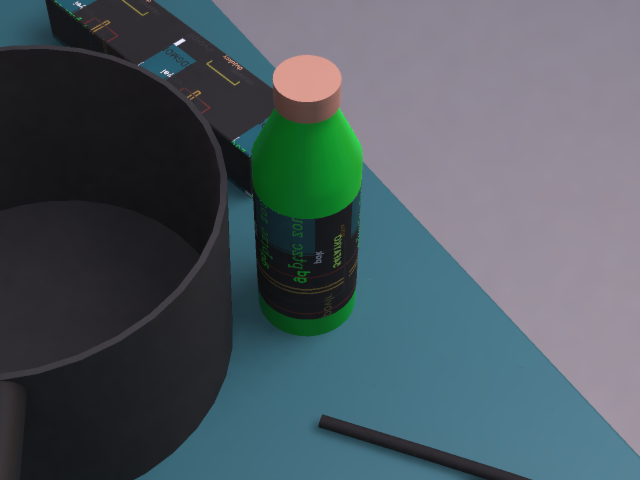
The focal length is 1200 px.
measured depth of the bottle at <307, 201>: 21.5 inches.
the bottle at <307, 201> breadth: 2.0 inches.
